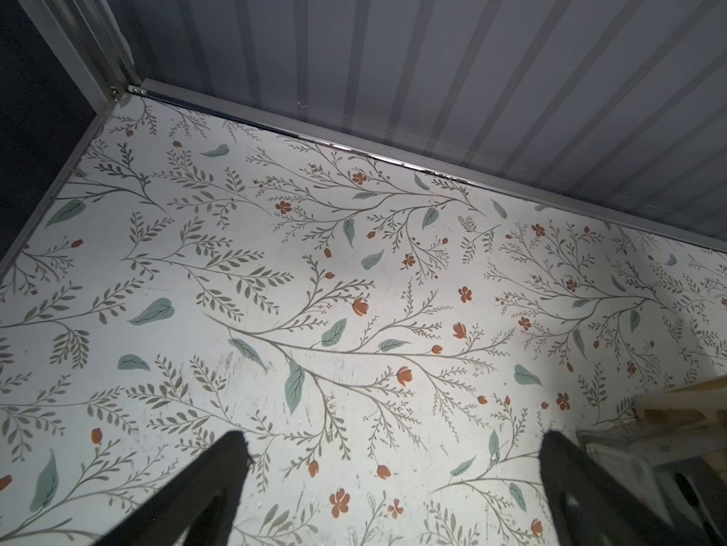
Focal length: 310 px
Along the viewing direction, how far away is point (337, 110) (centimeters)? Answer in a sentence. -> The range from the camera to point (337, 110) is 38.3 centimeters.
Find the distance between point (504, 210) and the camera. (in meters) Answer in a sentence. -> In camera coordinates, point (504, 210) has a depth of 0.376 meters.
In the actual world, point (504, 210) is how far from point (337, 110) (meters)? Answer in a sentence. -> As the crow flies, point (504, 210) to point (337, 110) is 0.241 meters.
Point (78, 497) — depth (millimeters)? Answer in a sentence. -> Point (78, 497) has a depth from the camera of 223 millimeters.
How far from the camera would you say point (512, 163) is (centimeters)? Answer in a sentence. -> The depth of point (512, 163) is 40.5 centimeters.
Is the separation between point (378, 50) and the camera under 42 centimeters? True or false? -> True.
